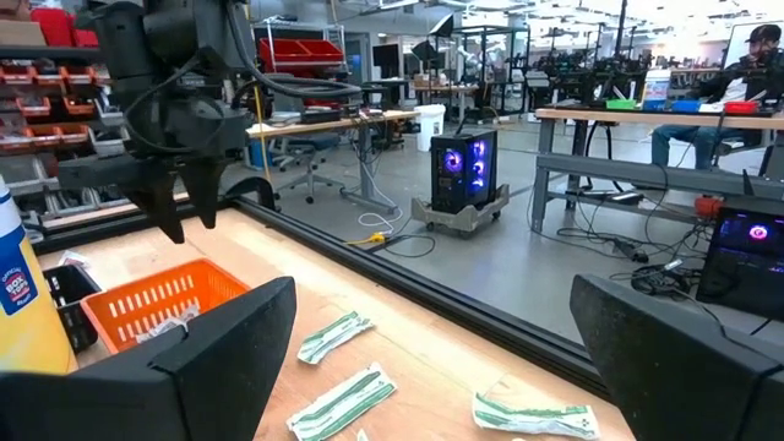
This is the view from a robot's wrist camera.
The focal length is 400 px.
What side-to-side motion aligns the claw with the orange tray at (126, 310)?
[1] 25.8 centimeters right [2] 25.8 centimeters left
[2]
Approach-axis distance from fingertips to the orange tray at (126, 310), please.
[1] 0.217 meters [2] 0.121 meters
[1]
